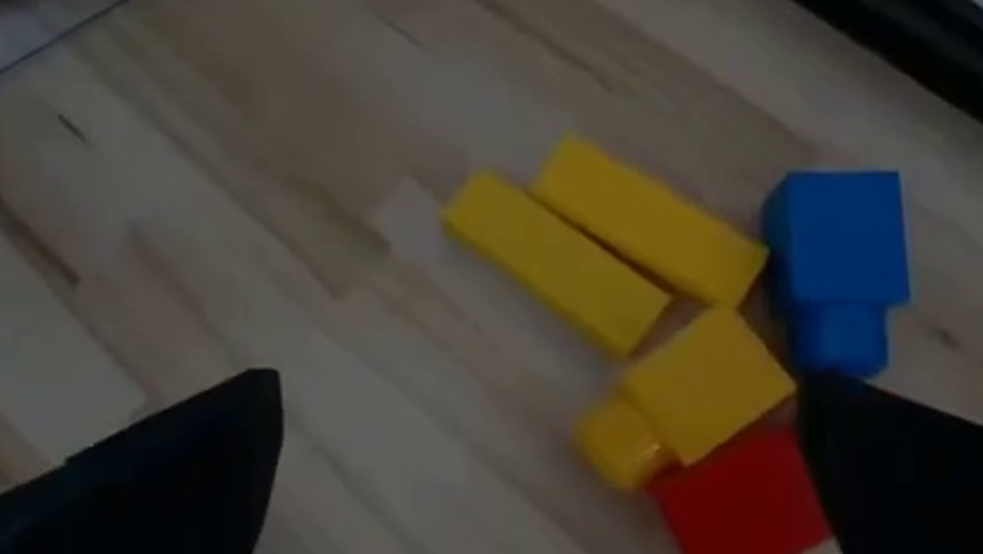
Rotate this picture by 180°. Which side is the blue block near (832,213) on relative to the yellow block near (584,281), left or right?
left

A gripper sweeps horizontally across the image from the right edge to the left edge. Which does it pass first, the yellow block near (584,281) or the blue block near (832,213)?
the blue block

